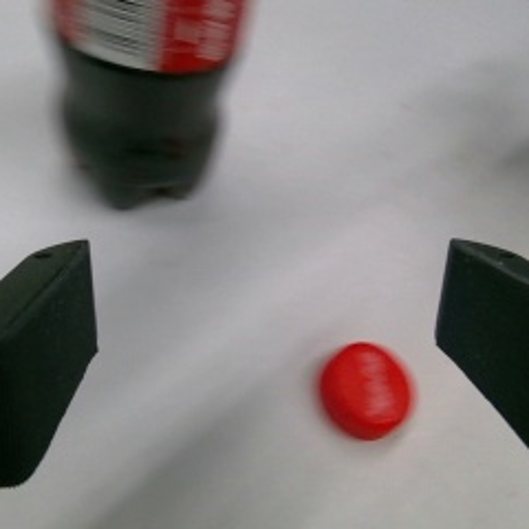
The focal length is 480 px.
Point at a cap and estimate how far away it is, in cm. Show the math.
Location: (366, 391)
Edge pixels: (335, 351), (393, 429)
Size in the image = sqrt((393 - 335)^2 + (429 - 351)^2) = 97 px
Physical size ≈ 3.1 cm
Depth = focal length * physical size / size in the image = 480 * 3.1 / 97 = 15.3 cm
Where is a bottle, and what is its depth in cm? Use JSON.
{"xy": [137, 122], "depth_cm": 15.6}
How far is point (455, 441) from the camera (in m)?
0.164
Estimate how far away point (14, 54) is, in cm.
22.7
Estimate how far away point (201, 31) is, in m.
0.134
